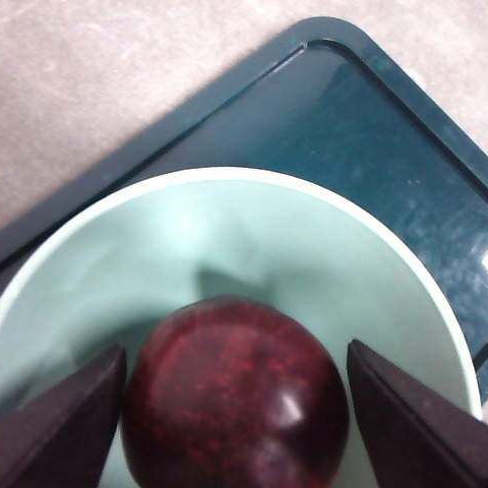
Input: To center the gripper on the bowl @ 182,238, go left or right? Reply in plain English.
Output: It's left for the bowl @ 182,238.
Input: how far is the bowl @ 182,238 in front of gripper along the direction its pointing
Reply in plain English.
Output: The bowl @ 182,238: 3.0 cm.
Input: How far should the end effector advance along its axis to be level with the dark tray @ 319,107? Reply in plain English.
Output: It's 10.0 cm.
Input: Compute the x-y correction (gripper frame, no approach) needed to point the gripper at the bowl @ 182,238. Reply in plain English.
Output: The alignment correction needed for the bowl @ 182,238 in the tool frame is 1.8 cm to the left and 2.3 cm up.
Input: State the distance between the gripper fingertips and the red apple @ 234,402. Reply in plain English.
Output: Distance is 2.7 cm.
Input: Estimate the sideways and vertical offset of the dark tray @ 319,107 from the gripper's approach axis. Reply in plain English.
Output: Move the gripper 3.4 cm to the right and 5.7 cm up.
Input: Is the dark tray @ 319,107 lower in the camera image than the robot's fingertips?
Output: No.
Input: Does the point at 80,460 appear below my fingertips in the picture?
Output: Yes.
